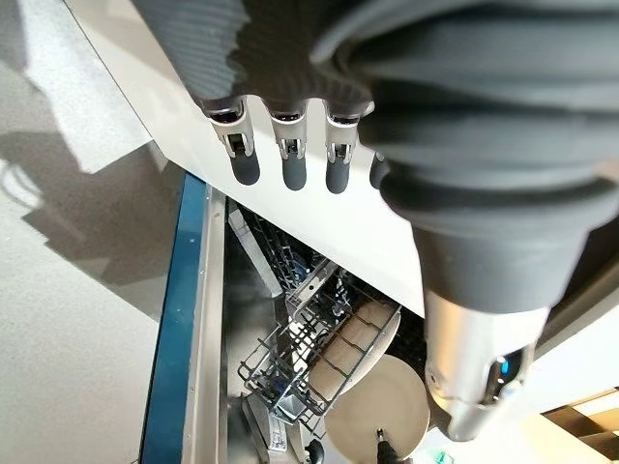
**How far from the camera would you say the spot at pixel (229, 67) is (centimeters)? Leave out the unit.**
7.8

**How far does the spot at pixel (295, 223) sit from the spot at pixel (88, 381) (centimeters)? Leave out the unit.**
83.9

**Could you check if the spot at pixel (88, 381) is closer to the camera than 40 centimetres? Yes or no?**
no

